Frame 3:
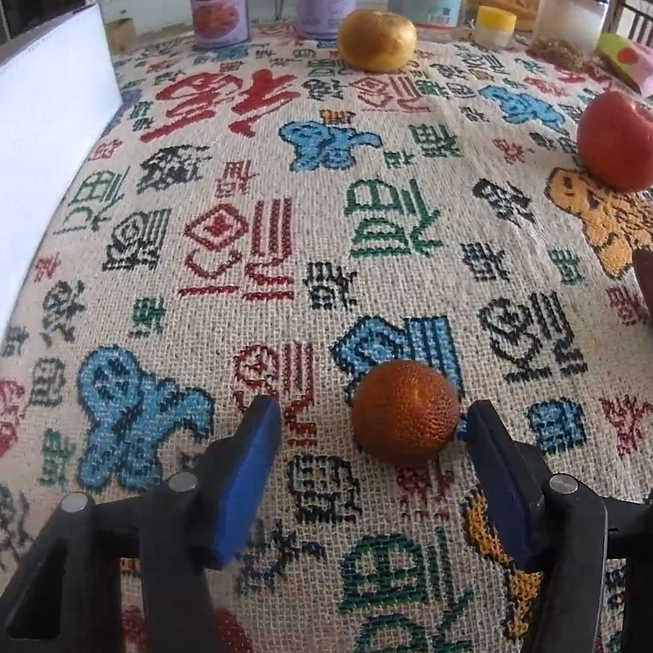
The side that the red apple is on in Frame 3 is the right.
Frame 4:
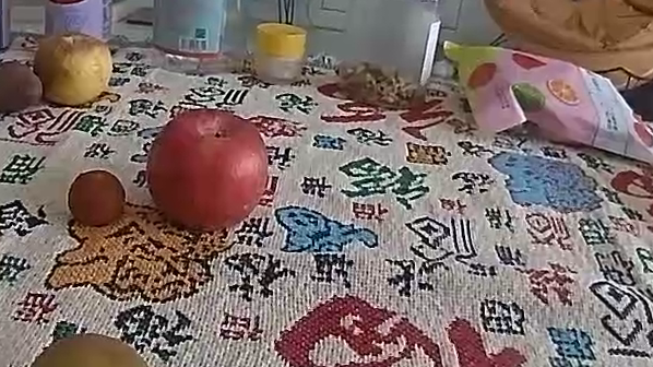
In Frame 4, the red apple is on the left.
